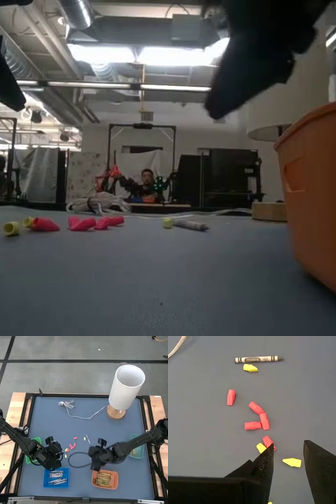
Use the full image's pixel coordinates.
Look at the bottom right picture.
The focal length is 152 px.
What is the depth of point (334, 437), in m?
0.22
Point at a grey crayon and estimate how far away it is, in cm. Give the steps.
Pixel: (259, 359)
Endpoints: (234, 360), (282, 358)
Size in the image = sqrt((282 - 234)**2 + (360 - 358)**2) = 48 px
Real size ~ 8.9 cm
Depth = focal length * real size / size in the image = 152 * 8.9 / 48 = 28.2 cm
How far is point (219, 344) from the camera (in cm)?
30.2
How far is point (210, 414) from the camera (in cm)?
24.4
